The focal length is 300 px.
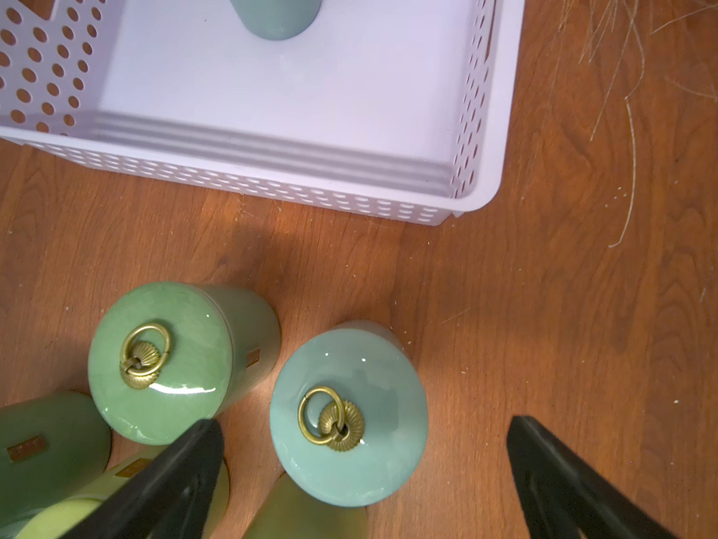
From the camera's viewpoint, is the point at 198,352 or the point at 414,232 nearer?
the point at 198,352

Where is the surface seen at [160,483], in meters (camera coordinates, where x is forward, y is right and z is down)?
(0.071, -0.045, 0.046)

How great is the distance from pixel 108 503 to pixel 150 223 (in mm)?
241

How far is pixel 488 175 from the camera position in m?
0.155

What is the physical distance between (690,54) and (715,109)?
0.045 meters

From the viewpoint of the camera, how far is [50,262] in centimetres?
26.2

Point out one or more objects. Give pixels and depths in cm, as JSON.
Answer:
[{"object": "blue jar", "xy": [349, 415], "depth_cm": 13.9}]

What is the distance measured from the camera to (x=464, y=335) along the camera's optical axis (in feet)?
0.747

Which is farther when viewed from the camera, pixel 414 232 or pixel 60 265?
pixel 60 265

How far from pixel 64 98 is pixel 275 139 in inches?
6.44

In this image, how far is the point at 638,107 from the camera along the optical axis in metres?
0.228

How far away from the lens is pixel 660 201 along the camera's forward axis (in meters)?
0.221

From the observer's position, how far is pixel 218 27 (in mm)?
264

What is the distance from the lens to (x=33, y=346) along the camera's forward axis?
0.258 metres

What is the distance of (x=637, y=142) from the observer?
0.741ft

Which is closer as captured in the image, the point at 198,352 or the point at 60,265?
the point at 198,352

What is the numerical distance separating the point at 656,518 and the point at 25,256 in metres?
0.522

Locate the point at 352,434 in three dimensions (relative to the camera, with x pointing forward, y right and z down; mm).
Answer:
(138, -2, 70)
